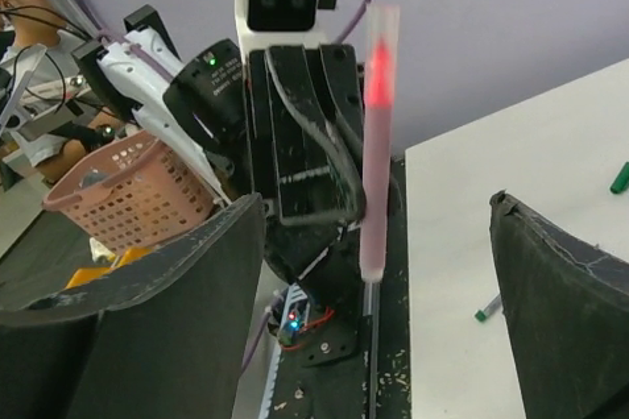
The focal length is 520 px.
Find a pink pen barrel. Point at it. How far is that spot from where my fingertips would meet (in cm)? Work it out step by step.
Where the fingertips would meet: at (377, 200), depth ≈ 14.9 cm
Pink pen barrel: at (379, 94), depth ≈ 19.8 cm
Forward = object depth − fingertip depth = 19.8 − 14.9 = 4.9 cm
Right of the fingertips ≈ 0.0 cm
Down from the fingertips ≈ -3.5 cm
Distance = √(forward² + right² + down²) = √(4.9² + 0.0² + (-3.5)²) = 6.0 cm
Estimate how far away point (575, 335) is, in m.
0.084
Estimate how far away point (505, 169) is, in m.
0.671
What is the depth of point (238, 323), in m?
0.118
